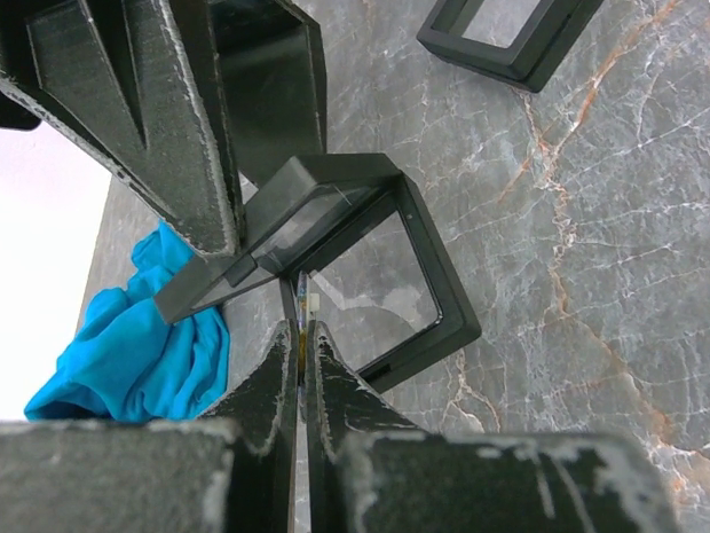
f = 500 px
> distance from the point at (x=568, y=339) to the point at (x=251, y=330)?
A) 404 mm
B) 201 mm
B
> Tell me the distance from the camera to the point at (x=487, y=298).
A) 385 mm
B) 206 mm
B
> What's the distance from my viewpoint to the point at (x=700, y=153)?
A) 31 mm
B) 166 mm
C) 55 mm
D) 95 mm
B
